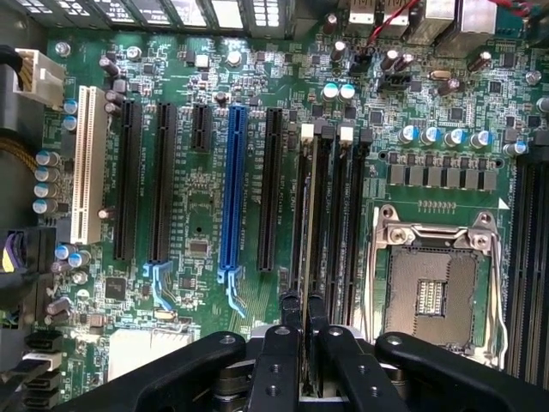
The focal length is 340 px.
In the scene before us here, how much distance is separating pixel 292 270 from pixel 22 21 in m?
0.204

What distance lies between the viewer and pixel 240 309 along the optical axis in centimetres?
18.1

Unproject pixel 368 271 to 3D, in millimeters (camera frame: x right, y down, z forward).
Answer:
(54, 35, 192)

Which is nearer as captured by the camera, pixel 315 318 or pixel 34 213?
pixel 315 318

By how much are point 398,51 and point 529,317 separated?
16.8cm

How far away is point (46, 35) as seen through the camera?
196mm

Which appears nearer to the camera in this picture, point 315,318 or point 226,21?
point 315,318

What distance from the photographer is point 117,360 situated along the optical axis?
0.612ft

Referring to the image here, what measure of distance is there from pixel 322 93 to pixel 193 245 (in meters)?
0.114

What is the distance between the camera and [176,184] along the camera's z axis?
197mm

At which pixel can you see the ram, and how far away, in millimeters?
[308, 215], 188 millimeters

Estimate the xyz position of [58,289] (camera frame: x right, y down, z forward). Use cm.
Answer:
(-12.7, 4.7, 19.7)

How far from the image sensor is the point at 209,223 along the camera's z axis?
19.6cm

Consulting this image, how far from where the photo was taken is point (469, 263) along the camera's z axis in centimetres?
19.1

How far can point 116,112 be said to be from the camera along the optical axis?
18.7cm

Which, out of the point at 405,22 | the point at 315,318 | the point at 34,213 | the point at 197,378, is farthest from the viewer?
the point at 34,213

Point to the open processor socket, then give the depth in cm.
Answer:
(433,287), 19.2 cm

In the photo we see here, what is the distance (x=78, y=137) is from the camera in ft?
0.592
